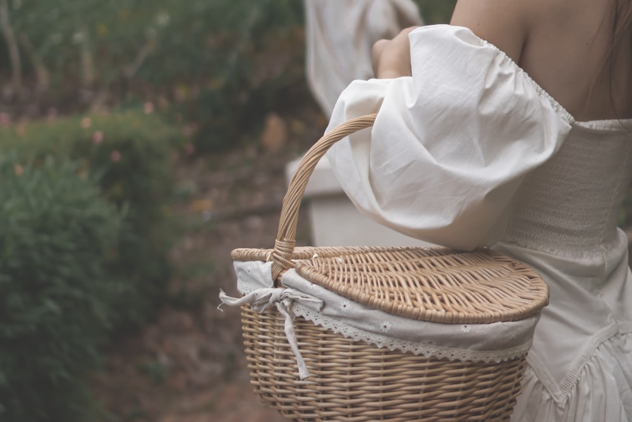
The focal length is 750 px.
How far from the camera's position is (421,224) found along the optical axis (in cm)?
150

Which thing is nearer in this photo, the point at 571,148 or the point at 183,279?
the point at 571,148

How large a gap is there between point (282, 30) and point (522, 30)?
7344 mm

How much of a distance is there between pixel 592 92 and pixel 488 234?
1.22 ft

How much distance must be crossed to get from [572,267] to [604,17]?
542mm

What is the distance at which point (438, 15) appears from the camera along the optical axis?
776cm

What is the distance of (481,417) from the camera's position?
1401 mm

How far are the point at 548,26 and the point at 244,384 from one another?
3531 mm

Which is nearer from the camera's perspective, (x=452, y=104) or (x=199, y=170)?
(x=452, y=104)

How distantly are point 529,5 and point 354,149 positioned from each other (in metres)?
0.45

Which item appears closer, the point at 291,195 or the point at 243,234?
the point at 291,195

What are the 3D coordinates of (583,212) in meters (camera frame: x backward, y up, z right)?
(-1.68, 0.00, 0.60)

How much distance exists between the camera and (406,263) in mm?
1540

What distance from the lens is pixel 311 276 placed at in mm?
1385

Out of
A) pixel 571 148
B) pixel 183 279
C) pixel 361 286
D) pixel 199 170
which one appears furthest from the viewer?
pixel 199 170

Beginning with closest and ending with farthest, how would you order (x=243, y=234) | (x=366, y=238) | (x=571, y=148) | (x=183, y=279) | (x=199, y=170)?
(x=571, y=148), (x=366, y=238), (x=183, y=279), (x=243, y=234), (x=199, y=170)

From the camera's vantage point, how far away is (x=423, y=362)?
4.42 feet

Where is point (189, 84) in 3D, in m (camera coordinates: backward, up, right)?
(-8.94, 1.51, -1.51)

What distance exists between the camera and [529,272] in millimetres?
1539

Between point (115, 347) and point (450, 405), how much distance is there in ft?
12.6

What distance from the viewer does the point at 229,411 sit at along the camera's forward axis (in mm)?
4234

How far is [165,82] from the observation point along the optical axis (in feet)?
28.6

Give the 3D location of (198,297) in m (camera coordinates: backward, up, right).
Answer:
(-5.51, -0.63, -0.86)
